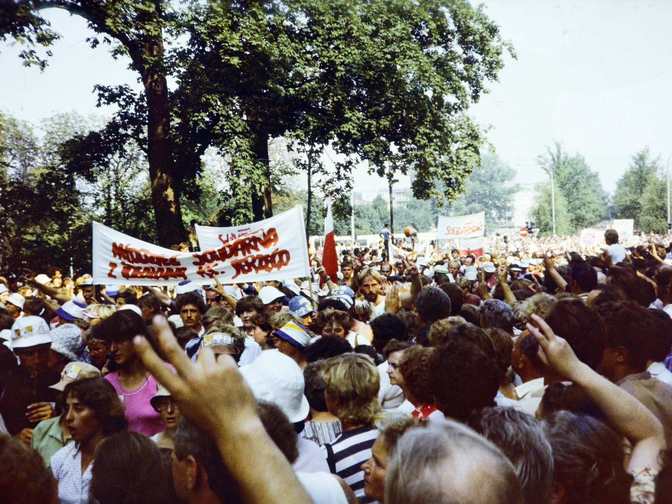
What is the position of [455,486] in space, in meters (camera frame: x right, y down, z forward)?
(0.24, 0.47, 1.04)

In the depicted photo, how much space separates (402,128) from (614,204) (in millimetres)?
6412

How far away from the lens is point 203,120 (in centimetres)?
1375

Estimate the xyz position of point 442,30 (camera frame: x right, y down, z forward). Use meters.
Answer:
(1.81, -3.78, 8.90)

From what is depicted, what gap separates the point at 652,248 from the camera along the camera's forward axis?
686 cm

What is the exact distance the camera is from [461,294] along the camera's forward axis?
5941mm

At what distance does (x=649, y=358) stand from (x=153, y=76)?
37.3 feet

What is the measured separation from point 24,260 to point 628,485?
9.56 meters

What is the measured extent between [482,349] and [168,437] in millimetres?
1811

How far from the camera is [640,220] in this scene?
1588cm

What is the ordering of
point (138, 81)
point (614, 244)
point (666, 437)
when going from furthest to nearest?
point (138, 81), point (614, 244), point (666, 437)

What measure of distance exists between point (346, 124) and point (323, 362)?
508 inches

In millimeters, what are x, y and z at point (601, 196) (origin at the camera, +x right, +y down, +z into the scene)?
(7635, -1590, 14830)

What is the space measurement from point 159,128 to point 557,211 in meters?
29.0

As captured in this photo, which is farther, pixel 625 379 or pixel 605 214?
pixel 605 214

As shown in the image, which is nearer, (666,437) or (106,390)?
(666,437)

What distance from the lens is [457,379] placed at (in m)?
2.41

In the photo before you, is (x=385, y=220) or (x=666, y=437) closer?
(x=666, y=437)

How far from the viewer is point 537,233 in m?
40.5

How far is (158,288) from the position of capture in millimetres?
8904

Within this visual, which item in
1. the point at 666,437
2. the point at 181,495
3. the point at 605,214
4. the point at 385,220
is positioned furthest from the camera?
the point at 385,220

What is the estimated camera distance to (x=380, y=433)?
2.20m

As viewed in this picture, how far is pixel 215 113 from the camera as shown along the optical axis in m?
13.4
